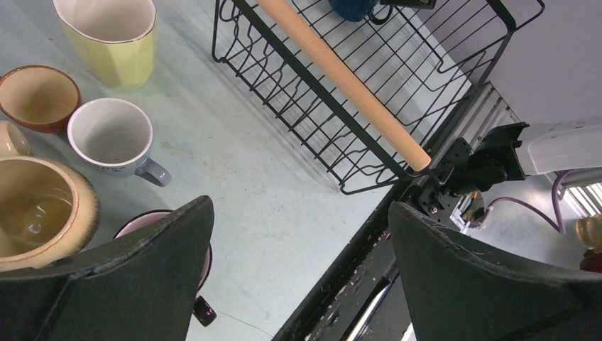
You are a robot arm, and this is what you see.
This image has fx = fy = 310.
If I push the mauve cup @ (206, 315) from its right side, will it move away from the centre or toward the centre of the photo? away from the centre
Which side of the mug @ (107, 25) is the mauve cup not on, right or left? left
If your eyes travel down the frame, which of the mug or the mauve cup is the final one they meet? the mauve cup
